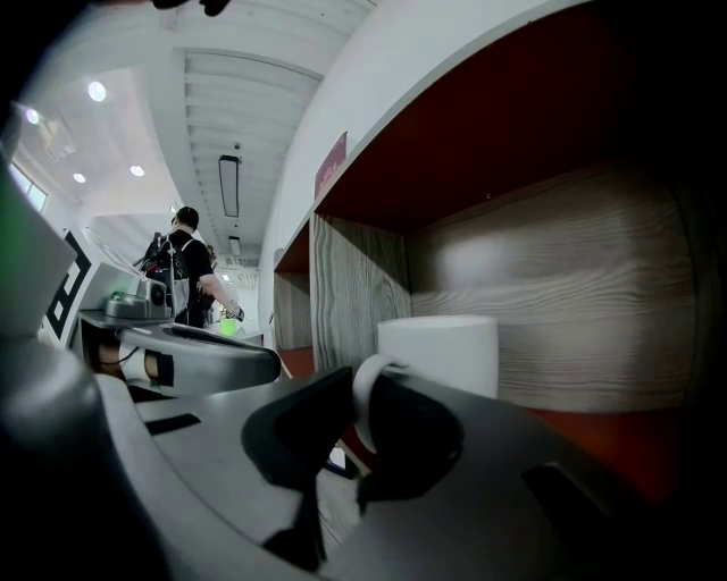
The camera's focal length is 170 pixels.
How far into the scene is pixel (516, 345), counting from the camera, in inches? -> The camera is 4.7 in from pixel (516, 345).
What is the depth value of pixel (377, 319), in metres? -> Roughly 0.188 m from the viewpoint.
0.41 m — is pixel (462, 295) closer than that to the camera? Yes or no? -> yes
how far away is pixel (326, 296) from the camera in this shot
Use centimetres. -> The depth is 15.7 cm.
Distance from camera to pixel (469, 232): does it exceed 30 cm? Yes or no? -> no
